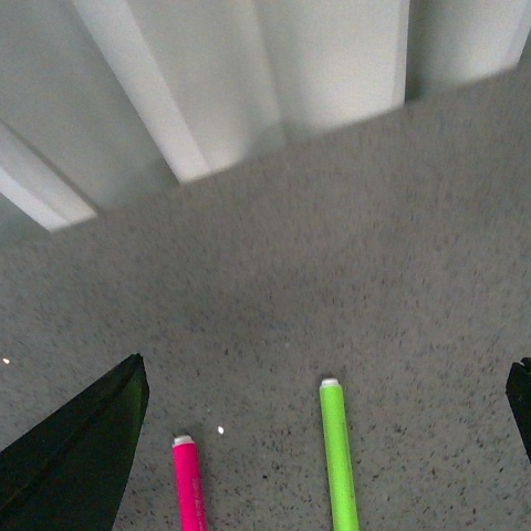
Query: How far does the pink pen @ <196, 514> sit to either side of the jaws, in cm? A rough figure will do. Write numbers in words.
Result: left: six centimetres
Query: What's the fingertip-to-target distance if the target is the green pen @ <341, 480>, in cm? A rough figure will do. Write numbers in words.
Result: twenty-one centimetres
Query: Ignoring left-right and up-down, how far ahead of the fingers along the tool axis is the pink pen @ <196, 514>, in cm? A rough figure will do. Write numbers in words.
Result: nine centimetres
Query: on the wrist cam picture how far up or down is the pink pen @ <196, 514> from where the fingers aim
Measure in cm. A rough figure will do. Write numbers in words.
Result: down: twenty-one centimetres
